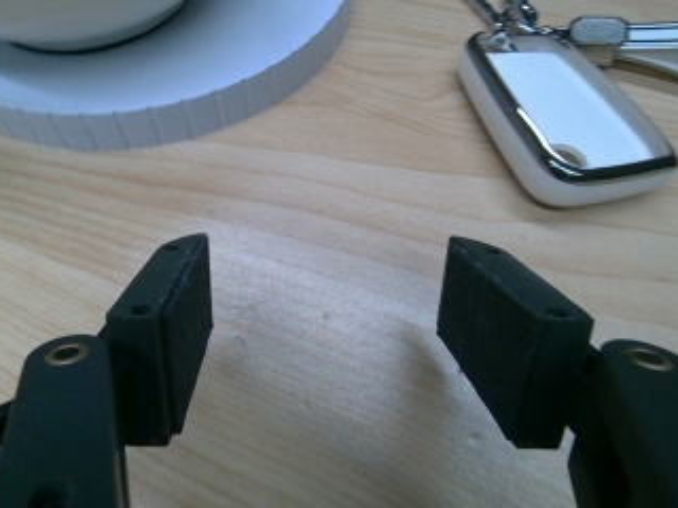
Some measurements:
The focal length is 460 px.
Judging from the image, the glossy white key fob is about 7 cm long.
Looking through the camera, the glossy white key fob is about 13 cm away.
